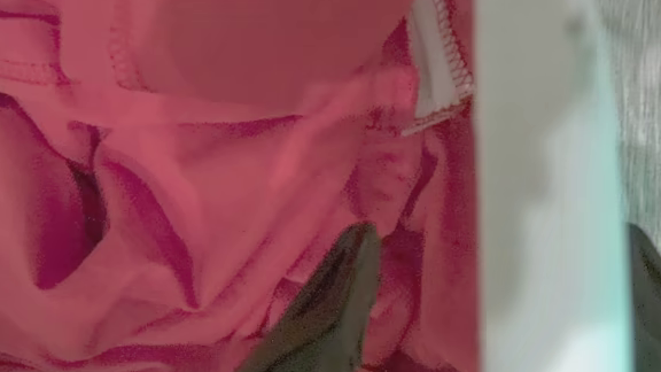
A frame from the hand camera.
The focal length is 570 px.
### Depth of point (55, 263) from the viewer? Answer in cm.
18.4

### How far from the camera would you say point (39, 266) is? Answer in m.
0.180

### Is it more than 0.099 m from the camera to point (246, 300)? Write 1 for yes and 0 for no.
1

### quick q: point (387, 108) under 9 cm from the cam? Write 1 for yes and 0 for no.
0

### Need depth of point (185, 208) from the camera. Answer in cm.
16.2

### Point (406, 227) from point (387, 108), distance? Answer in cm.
4.5

